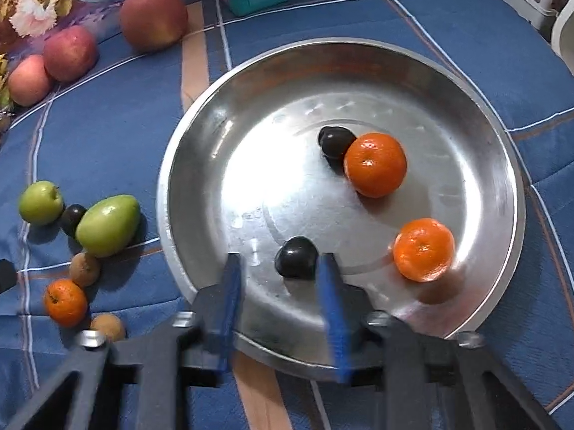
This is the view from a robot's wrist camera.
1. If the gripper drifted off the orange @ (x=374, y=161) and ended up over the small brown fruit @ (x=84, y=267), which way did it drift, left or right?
left
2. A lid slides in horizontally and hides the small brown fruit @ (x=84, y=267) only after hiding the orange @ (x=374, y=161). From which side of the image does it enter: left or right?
right
